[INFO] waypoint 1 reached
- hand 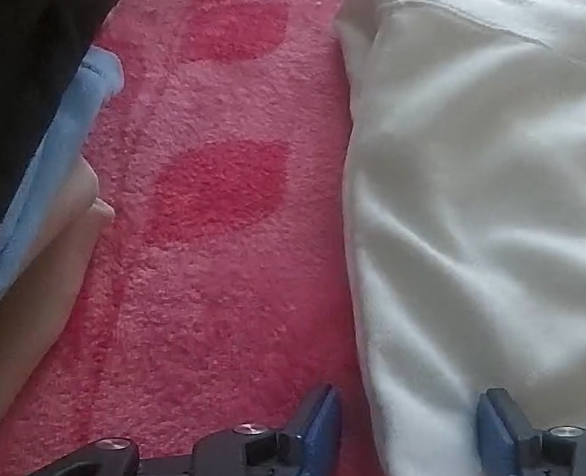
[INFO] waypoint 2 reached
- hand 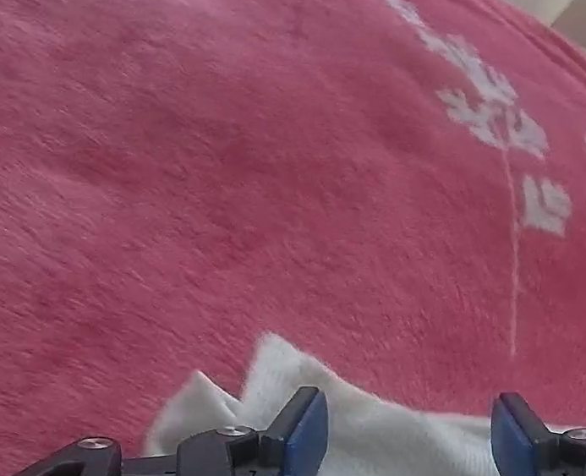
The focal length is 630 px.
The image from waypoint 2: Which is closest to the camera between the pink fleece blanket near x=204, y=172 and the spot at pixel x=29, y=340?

spot at pixel x=29, y=340

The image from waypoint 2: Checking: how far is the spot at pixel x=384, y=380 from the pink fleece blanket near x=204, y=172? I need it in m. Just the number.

0.091

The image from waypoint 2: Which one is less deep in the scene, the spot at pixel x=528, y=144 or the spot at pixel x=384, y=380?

spot at pixel x=384, y=380

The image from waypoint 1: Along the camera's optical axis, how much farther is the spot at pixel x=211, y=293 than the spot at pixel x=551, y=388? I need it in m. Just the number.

0.030

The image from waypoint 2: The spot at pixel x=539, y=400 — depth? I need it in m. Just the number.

0.220

